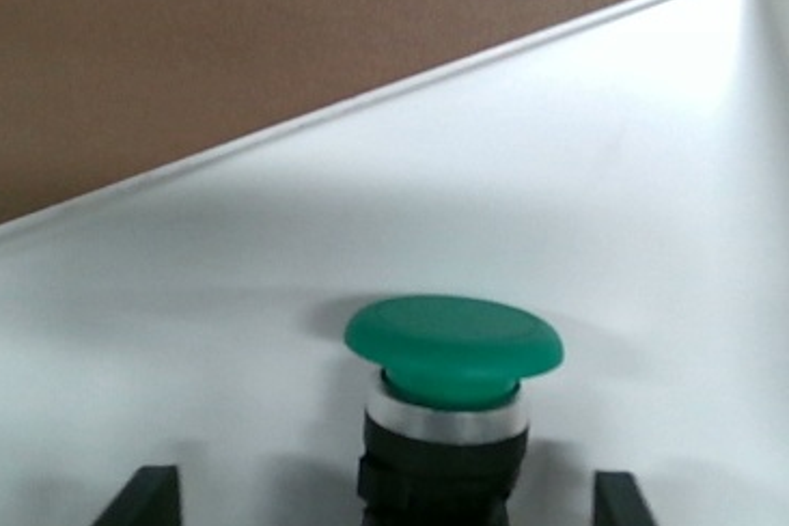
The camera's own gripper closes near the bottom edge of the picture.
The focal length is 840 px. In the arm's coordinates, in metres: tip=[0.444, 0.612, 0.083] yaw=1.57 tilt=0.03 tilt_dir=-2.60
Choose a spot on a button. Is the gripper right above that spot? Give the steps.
Button: at (445, 488)
Going straight down, the gripper lands at: (394, 503)
Gap right in the picture ≈ 0.010 m
Gap up in the picture ≈ 0.009 m
Picture right, in the arm's axes = (cos(yaw), sin(yaw)) = (cos(1.57), sin(1.57)) = (0.001, 1.000)
Picture up, in the arm's axes = (-sin(yaw), cos(yaw)) = (-1.000, 0.001)
Move = gap right · picture right + gap up · picture up = 0.010 · (0.001, 1.000) + 0.009 · (-1.000, 0.001) = (-0.009, 0.010) m
Target = tip + move = (0.444, 0.612) + (-0.009, 0.010) = (0.435, 0.622) m
Length of the move = √((-0.009)² + 0.010²) = 0.013 m
Lined up (within 0.02 m)? 0.013 < 0.02, so yes
